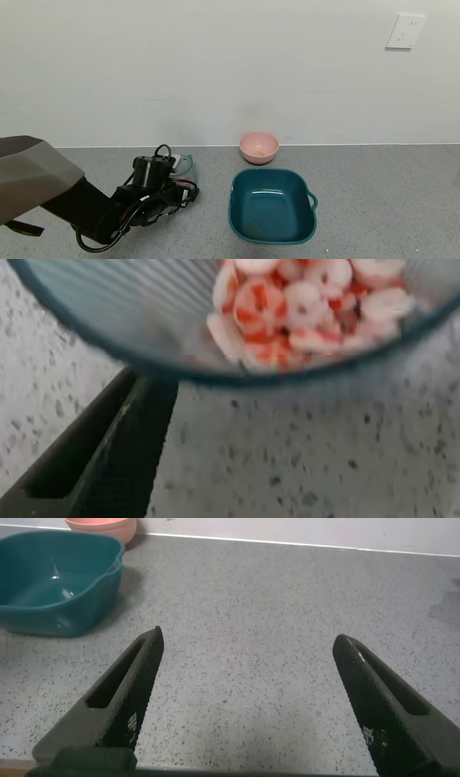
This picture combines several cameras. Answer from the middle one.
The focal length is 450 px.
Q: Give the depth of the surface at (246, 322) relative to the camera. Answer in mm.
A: 132 mm
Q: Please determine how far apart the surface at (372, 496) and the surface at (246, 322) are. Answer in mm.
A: 75 mm
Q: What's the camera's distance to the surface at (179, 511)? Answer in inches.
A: 7 in
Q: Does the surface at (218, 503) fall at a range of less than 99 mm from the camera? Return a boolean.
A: False
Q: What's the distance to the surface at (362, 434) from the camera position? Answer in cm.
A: 16 cm
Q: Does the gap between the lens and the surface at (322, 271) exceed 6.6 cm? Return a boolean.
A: True
